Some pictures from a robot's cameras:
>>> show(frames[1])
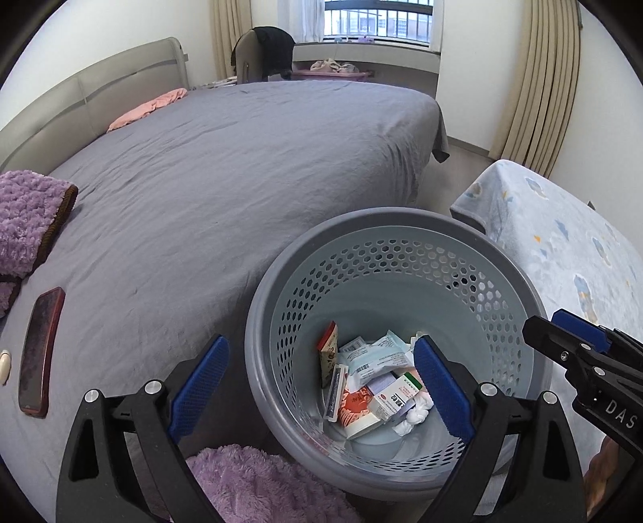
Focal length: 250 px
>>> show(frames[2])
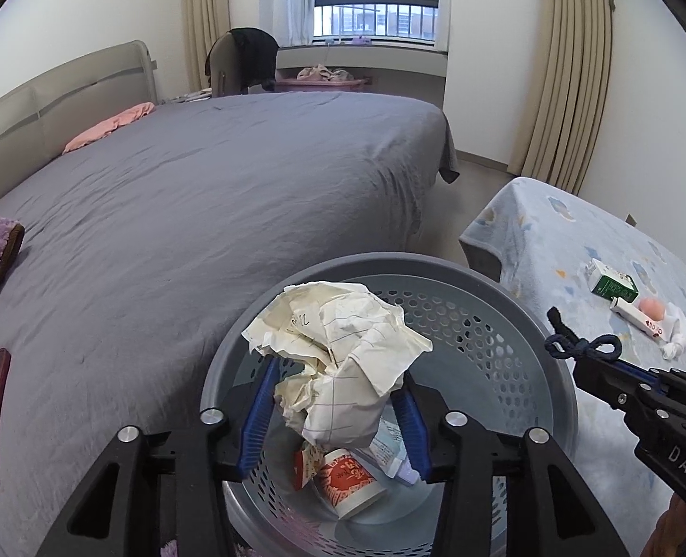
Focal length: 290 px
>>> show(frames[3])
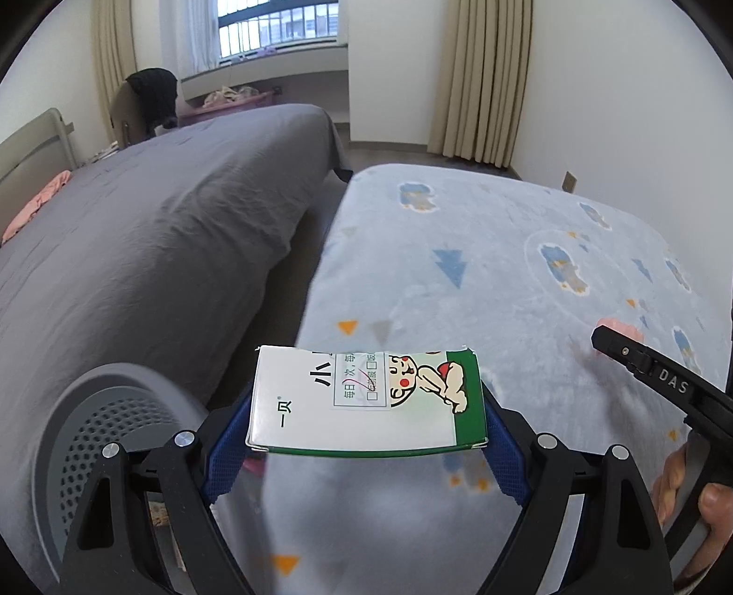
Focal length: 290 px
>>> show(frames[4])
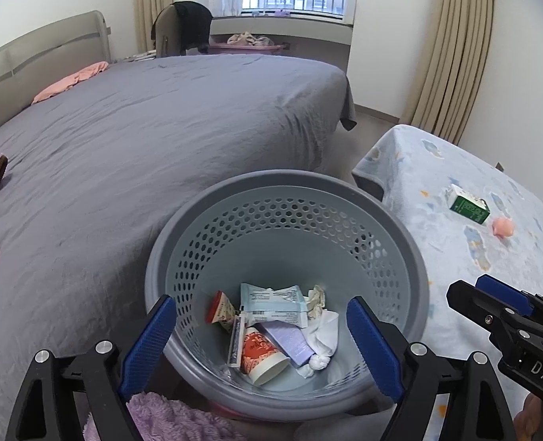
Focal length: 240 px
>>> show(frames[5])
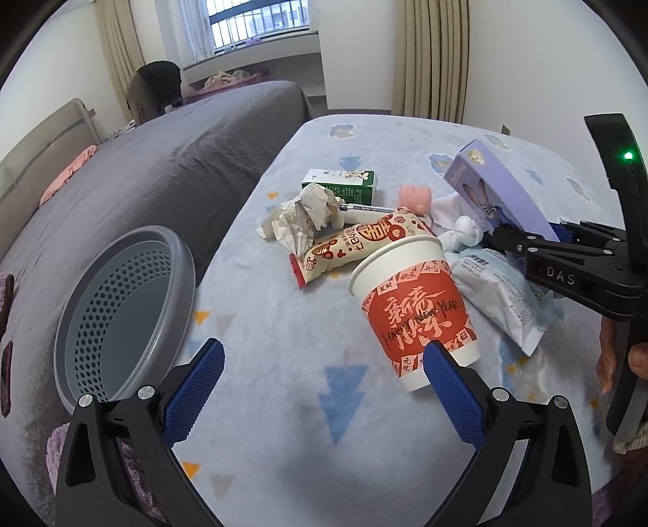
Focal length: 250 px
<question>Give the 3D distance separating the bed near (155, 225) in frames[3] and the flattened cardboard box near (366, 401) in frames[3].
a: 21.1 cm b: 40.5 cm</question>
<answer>b: 40.5 cm</answer>
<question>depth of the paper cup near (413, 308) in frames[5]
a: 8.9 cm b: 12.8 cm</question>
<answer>b: 12.8 cm</answer>
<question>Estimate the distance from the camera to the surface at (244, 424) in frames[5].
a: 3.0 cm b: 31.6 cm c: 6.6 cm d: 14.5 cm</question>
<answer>d: 14.5 cm</answer>
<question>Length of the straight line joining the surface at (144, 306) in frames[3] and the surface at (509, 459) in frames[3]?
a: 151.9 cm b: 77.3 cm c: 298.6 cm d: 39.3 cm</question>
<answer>d: 39.3 cm</answer>
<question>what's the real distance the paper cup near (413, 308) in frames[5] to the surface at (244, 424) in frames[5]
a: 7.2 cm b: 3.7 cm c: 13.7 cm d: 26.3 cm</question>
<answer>c: 13.7 cm</answer>
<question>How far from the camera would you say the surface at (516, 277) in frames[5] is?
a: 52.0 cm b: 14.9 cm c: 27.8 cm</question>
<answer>b: 14.9 cm</answer>
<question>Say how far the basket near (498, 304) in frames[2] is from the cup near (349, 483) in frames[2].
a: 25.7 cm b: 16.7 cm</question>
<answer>a: 25.7 cm</answer>
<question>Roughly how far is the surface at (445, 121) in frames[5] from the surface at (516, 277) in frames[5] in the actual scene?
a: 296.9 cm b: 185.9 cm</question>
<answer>b: 185.9 cm</answer>
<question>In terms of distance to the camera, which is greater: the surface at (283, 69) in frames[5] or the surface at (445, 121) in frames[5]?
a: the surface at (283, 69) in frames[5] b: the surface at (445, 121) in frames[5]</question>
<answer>a: the surface at (283, 69) in frames[5]</answer>
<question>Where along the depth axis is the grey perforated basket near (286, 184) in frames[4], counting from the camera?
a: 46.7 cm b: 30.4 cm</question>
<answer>b: 30.4 cm</answer>
